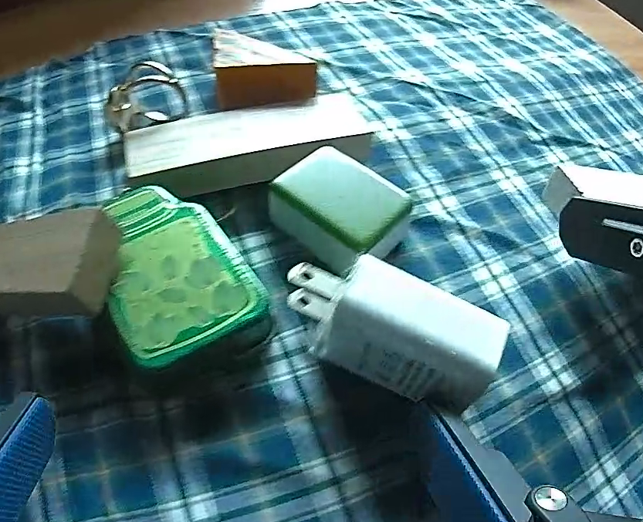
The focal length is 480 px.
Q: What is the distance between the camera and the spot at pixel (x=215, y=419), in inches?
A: about 4.8 in
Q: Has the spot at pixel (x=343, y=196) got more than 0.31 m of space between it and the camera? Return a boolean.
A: false
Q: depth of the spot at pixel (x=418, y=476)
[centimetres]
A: about 11.7 cm
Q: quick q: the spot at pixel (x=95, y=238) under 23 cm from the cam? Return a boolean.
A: true
